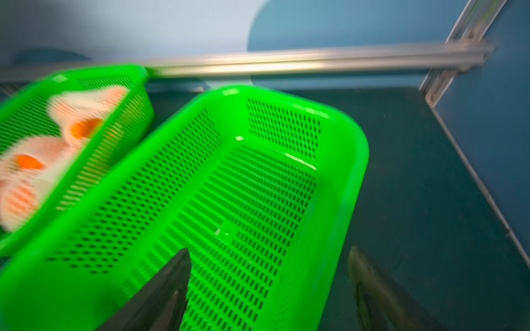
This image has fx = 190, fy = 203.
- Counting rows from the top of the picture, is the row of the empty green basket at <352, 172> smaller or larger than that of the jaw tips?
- smaller
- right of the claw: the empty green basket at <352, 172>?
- yes
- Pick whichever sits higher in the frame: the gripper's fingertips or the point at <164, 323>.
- the gripper's fingertips
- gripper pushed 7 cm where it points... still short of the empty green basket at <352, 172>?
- yes
